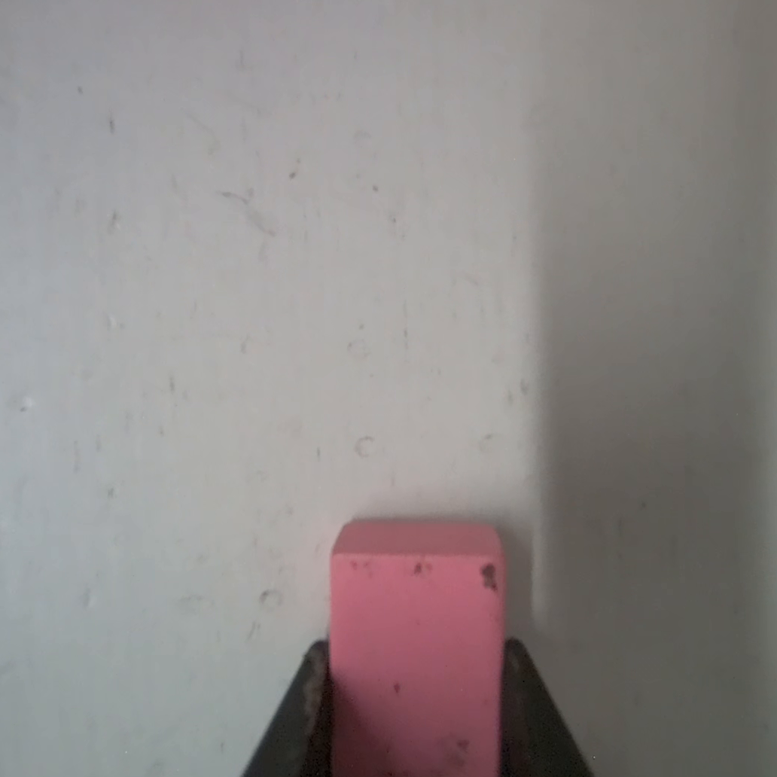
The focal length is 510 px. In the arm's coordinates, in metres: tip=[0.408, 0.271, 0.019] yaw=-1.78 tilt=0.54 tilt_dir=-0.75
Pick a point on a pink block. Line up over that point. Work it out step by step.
Pink block: at (415, 598)
Where the gripper would land: (419, 667)
Gap right in the image: about -0.005 m
Gap up in the image: about 0.017 m
Image right, in the arm's axes = (cos(yaw), sin(yaw)) = (cos(-1.78), sin(-1.78)) = (-0.208, -0.978)
Image up, in the arm's axes = (-sin(yaw), cos(yaw)) = (0.978, -0.208)
Move = gap right * image right + gap up * image up = -0.005 * (-0.208, -0.978) + 0.017 * (0.978, -0.208) = (0.018, 0.001) m
Target = tip + move = (0.408, 0.271) + (0.018, 0.001) = (0.426, 0.272) m
Distance to move = sqrt(0.018^2 + 0.001^2) = 0.018 m
Already lined up (within 0.02 m)? 0.018 < 0.02, so yes
